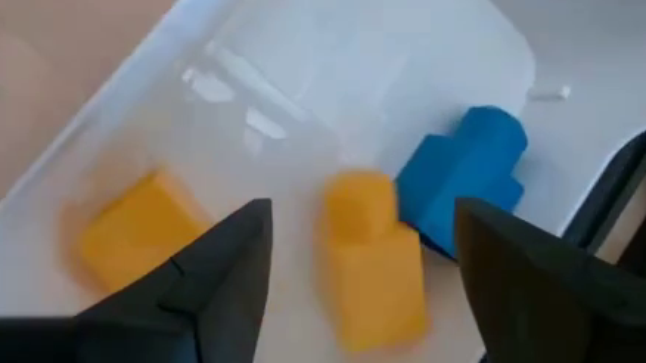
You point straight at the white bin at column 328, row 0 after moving 0.6 cm to the left and 3.9 cm up.
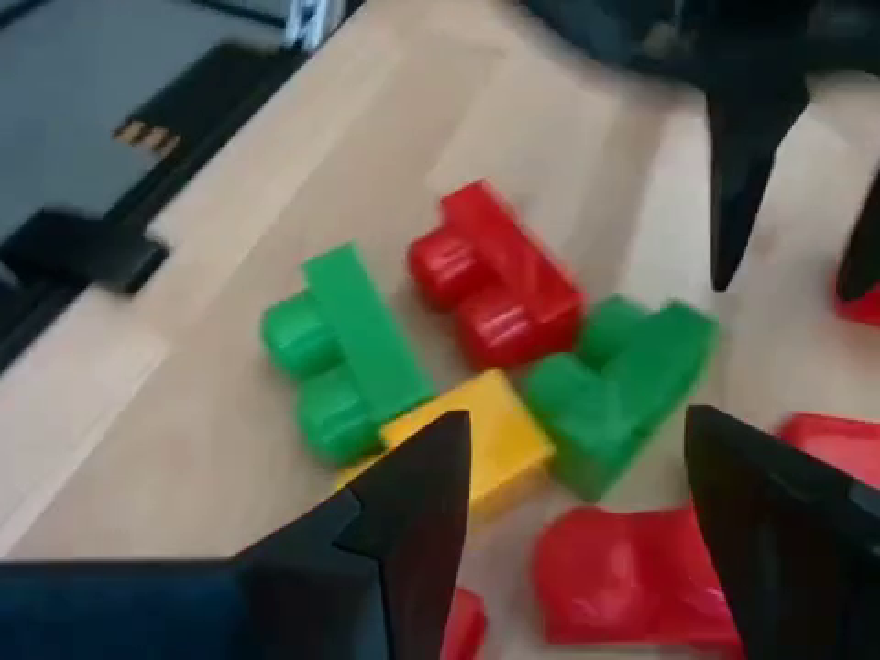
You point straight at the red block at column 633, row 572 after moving 1.7 cm to the right and 4.7 cm down.
